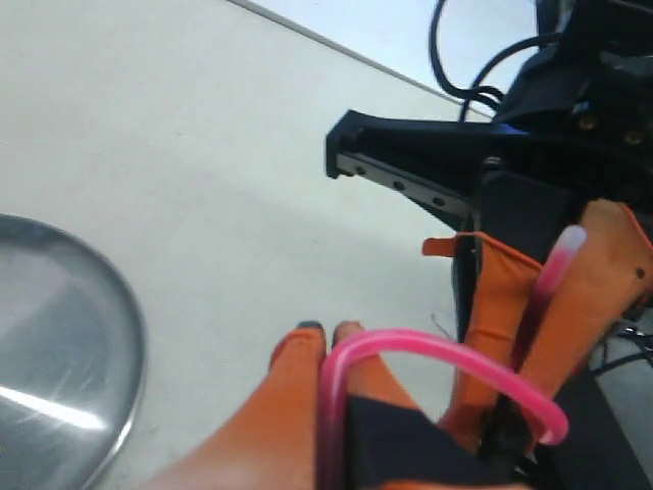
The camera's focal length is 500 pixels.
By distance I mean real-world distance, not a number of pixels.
Next, the distance between point <119, 195> and point <409, 442>. Use a full sentence. Answer: Point <119, 195> and point <409, 442> sit about 45.2 centimeters from each other.
In this image, is point <393, 388> over 20 centimeters away from the camera? Answer: no
Which is closest to the camera between point <408, 250> and point <452, 148>? Use a full sentence. Answer: Of point <408, 250> and point <452, 148>, the lower depth value goes to point <452, 148>.
Estimate how far from the lens point <27, 329> is. Use a full sentence. Answer: The photo places point <27, 329> at a depth of 36.5 centimeters.
Tell me which of point <409, 442> and point <119, 195> sits nearer to the lens. Use a full sentence. Answer: In the comparison between point <409, 442> and point <119, 195>, the closer to the camera is point <409, 442>.
what depth is point <139, 180> at
Use a full sentence. Answer: Point <139, 180> lies at roughly 49.0 centimeters from the camera.
